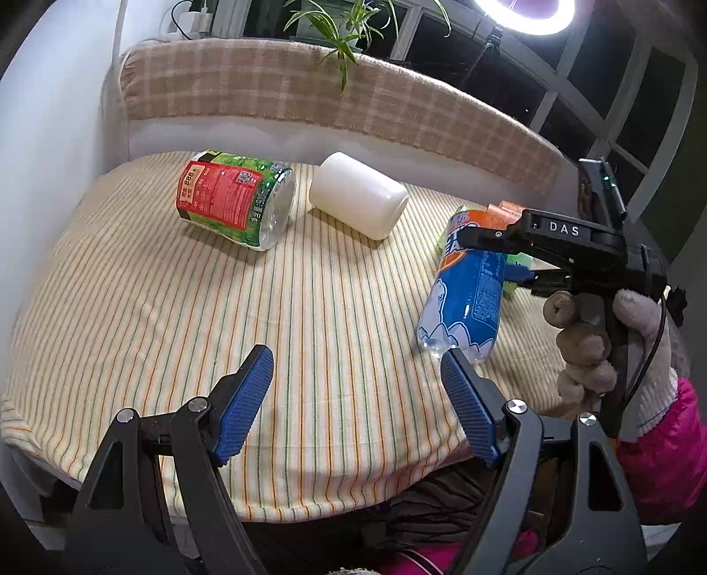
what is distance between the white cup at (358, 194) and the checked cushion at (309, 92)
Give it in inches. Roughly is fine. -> 9 inches.
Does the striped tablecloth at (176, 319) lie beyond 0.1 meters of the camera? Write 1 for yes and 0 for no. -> 1
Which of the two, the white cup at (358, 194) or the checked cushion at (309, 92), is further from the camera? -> The checked cushion.
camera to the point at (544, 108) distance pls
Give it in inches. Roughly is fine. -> 39 inches.
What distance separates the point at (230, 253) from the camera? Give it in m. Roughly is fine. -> 0.23 meters.
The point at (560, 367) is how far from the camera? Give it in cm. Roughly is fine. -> 26 centimeters.
